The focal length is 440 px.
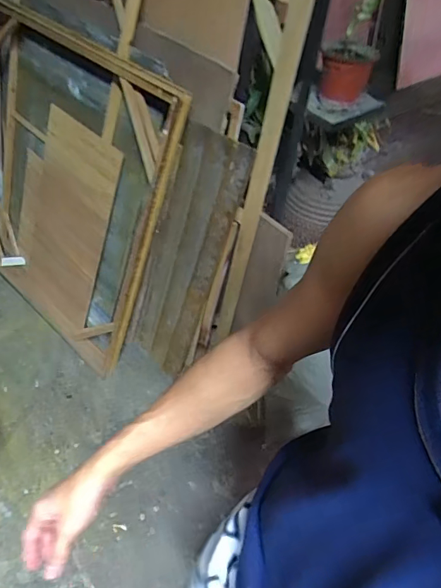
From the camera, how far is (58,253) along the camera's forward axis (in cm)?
179.1

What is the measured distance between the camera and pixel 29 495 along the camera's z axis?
1350 millimetres

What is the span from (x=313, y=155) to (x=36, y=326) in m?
1.264

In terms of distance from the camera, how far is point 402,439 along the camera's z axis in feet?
0.799

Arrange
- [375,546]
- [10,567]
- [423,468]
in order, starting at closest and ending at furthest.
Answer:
1. [423,468]
2. [375,546]
3. [10,567]

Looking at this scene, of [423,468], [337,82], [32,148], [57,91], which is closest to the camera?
[423,468]

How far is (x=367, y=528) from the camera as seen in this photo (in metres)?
0.283

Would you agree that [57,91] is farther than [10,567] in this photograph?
Yes

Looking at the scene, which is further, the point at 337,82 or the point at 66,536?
the point at 337,82

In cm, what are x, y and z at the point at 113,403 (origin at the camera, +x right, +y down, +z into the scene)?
(-38.8, 39.8, 158.9)

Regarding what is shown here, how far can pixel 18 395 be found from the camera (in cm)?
159.9

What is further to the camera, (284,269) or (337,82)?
(284,269)

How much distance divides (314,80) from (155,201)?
51.9 centimetres

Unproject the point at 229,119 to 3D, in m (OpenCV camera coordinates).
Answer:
(0.023, -0.483, 1.229)

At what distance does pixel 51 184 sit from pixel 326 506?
66.25 inches

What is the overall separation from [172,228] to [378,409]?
1256 millimetres

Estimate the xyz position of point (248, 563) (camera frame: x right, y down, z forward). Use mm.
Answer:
(32, 306, 497)

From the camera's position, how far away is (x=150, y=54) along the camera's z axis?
1293mm

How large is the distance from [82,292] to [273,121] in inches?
39.17

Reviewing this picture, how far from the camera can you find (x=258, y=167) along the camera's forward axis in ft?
4.082

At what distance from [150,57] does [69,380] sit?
45.04 inches

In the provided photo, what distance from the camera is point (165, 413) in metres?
0.492

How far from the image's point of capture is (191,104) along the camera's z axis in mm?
1159
